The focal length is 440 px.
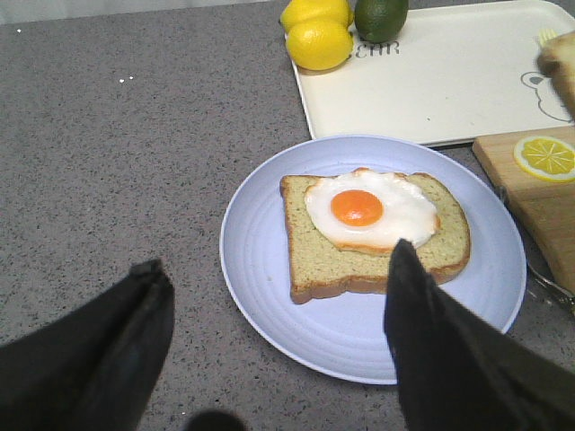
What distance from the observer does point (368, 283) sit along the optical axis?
0.32 meters

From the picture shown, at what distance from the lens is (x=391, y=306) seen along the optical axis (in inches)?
4.41

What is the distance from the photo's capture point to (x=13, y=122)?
48.8 cm

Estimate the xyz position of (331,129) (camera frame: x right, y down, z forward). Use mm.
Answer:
(45, -69, 460)

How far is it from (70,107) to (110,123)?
0.06m

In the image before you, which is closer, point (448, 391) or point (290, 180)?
point (448, 391)

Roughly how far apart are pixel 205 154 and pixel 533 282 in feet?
1.01

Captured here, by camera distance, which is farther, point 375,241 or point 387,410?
point 375,241

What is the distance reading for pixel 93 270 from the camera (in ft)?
1.16

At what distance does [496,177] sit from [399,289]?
32.7 cm

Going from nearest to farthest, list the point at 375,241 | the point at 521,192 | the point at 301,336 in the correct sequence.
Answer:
the point at 301,336 → the point at 375,241 → the point at 521,192

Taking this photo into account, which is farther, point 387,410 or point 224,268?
point 224,268

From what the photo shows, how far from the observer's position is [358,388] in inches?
11.37

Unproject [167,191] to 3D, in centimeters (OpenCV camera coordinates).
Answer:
(-11.2, -0.4, 41.1)

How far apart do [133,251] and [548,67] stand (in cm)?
31.4

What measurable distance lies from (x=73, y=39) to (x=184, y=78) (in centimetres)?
19.6

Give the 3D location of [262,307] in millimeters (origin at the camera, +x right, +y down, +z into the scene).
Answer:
(-18, 81, 317)

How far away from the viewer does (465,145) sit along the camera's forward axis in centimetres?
43.7

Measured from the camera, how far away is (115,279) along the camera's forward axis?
13.70 inches

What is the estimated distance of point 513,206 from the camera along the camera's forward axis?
0.37 m

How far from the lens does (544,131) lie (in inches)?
16.68

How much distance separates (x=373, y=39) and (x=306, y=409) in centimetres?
43.8

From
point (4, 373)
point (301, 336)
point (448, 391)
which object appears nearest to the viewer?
point (4, 373)
